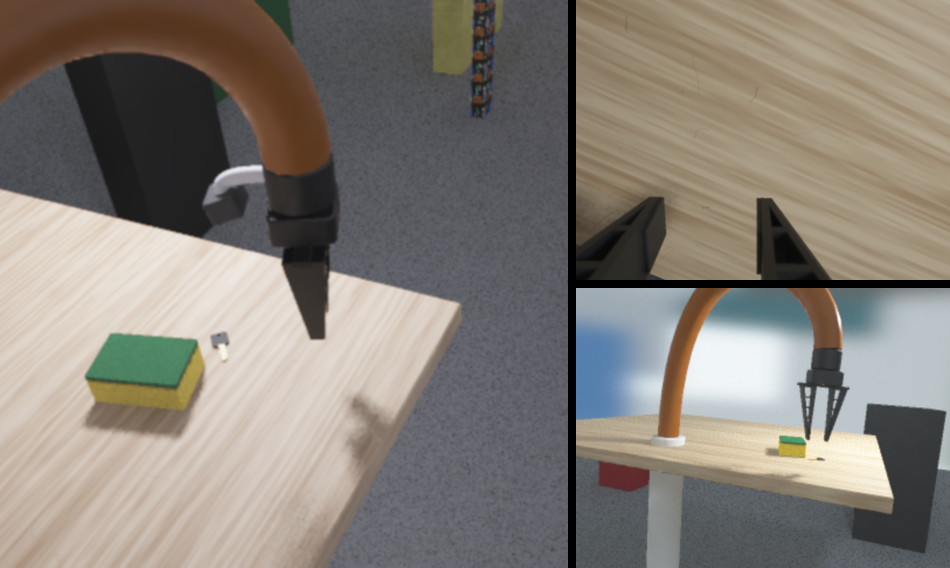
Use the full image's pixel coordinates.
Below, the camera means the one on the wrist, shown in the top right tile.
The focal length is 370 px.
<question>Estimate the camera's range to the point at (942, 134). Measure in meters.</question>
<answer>0.202 m</answer>
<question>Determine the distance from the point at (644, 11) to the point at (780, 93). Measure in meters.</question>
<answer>0.080 m</answer>
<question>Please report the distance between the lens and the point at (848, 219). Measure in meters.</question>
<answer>0.216 m</answer>
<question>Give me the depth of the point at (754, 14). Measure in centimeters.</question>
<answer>18.3 cm</answer>
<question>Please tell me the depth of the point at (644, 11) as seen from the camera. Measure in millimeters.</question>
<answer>182 mm</answer>
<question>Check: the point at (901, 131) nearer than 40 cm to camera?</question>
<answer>yep</answer>
